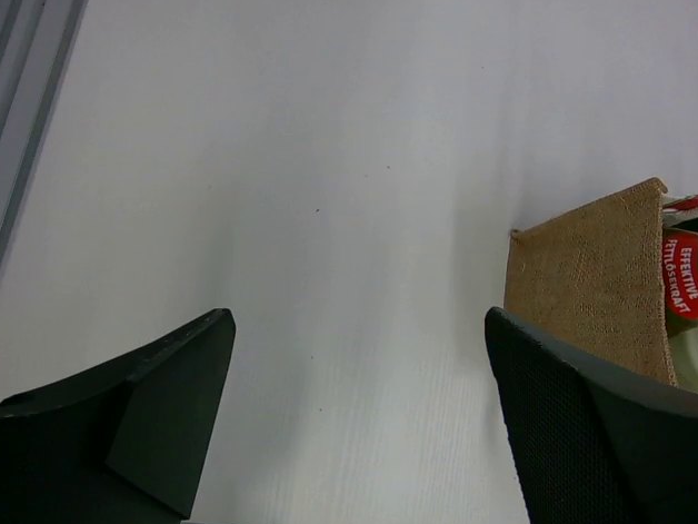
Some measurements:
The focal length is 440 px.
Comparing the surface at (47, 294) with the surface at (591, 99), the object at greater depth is the surface at (591, 99).
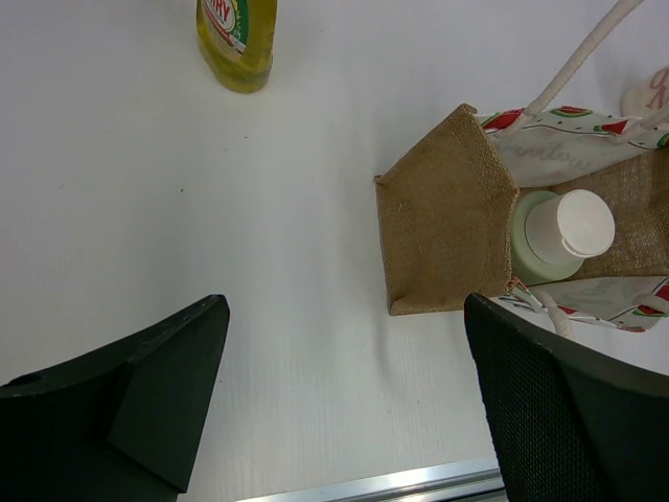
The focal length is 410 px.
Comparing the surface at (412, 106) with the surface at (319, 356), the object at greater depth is the surface at (412, 106).
